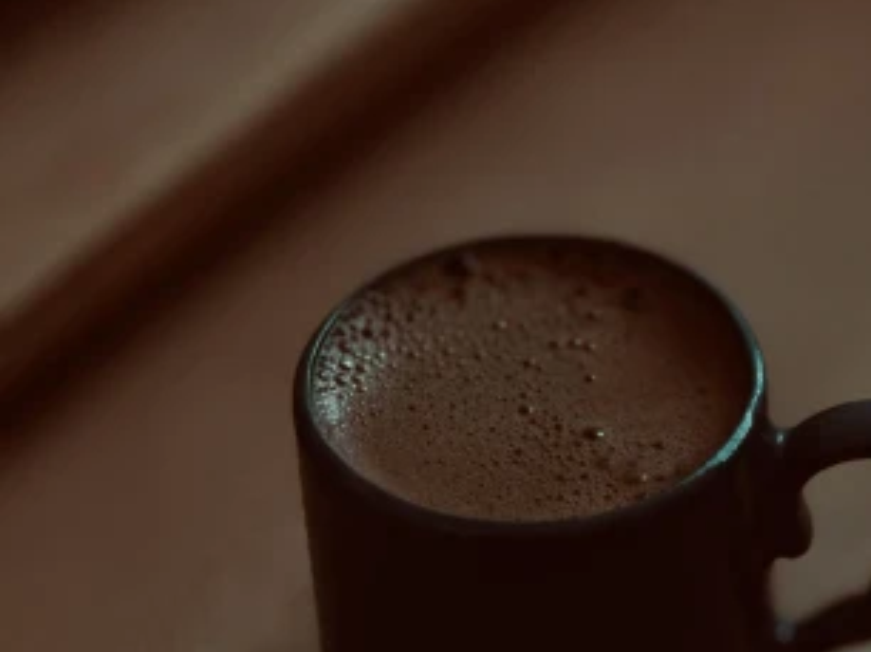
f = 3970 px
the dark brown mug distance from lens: 0.54 m
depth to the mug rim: 0.52 m
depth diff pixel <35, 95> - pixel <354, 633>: 0.09 m
